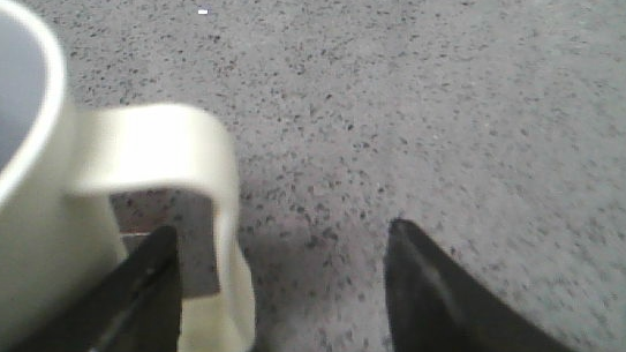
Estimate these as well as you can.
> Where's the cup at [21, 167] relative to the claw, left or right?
It's left for the cup at [21, 167].
